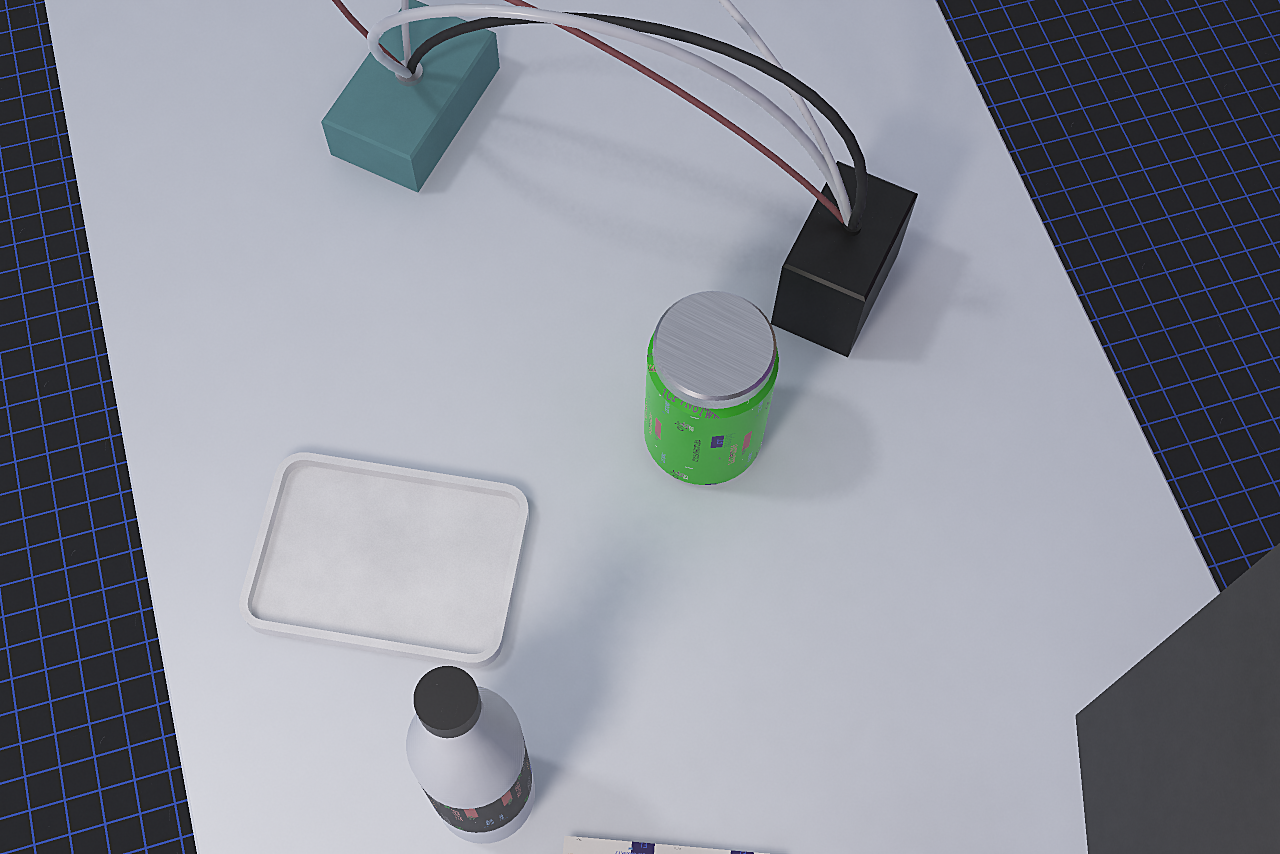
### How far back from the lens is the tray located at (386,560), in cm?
95.8 cm.

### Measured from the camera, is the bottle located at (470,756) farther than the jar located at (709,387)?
No.

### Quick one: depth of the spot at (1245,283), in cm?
201.4 cm.

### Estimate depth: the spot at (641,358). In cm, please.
102.3 cm.

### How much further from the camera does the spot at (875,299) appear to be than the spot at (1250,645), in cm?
42.6 cm.

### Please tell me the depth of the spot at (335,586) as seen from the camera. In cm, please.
95.0 cm.

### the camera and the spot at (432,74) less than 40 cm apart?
No.

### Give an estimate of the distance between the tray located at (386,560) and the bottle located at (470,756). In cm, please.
24.7 cm.

